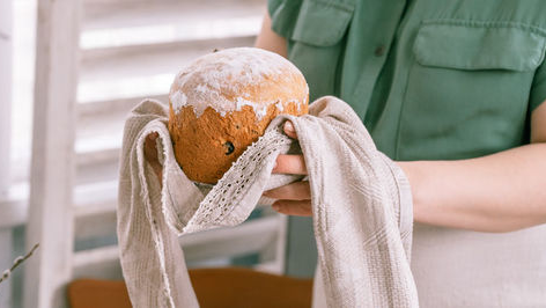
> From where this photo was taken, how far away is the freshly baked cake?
991 millimetres
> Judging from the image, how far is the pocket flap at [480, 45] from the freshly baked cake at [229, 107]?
286 millimetres
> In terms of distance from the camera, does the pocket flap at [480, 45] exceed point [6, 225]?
No
